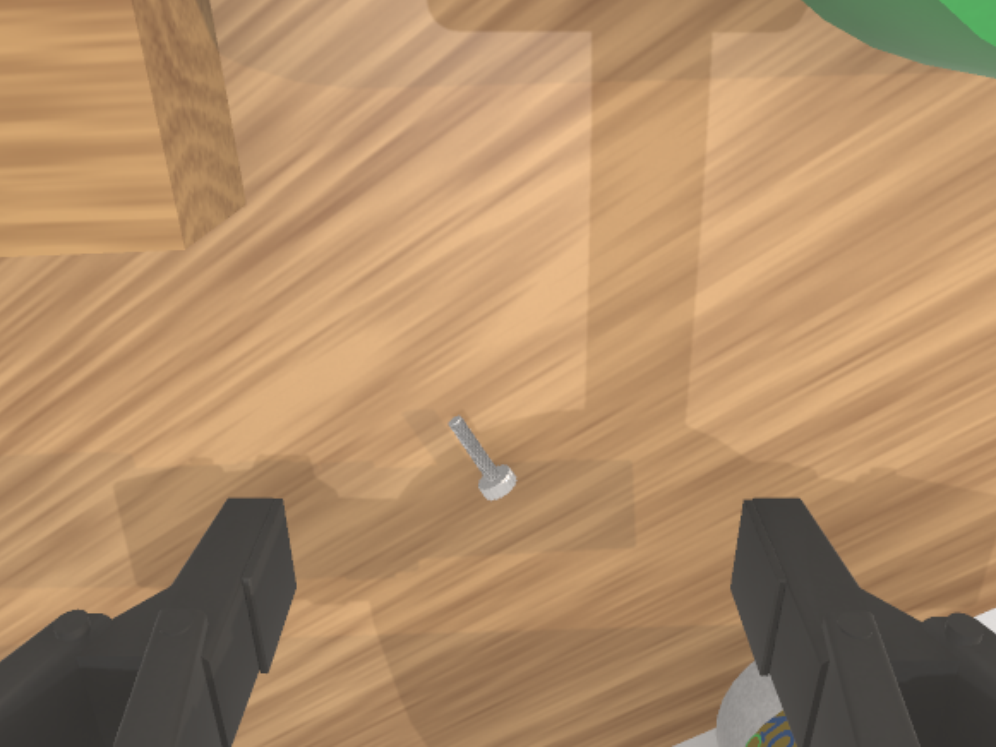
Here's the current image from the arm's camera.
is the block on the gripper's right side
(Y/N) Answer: N.
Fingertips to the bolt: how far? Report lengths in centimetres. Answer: ~1.4 centimetres.
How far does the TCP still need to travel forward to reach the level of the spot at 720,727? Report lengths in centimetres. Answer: ~0.8 centimetres.
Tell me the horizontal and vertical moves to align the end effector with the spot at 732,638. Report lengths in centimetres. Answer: 4.8 centimetres right, 3.5 centimetres down.
